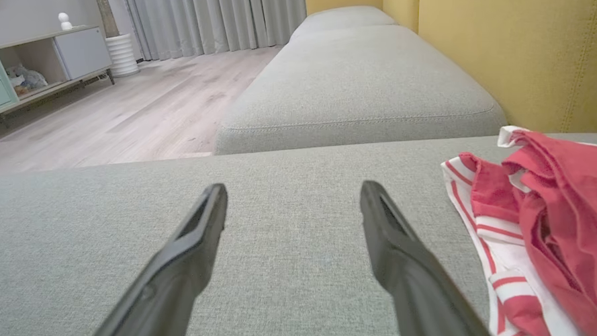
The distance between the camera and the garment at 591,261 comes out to 15.1 centimetres.
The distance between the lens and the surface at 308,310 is 20.2 centimetres.
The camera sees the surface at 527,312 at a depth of 17.0 centimetres.
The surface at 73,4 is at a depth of 276.4 centimetres.
